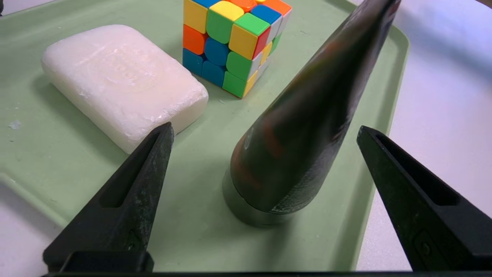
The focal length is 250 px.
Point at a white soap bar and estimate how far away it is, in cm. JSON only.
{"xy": [132, 89], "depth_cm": 13.6}
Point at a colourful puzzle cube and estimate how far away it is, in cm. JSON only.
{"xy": [233, 28], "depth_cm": 15.1}
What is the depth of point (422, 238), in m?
0.08
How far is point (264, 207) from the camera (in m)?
0.11
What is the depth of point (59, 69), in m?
0.13
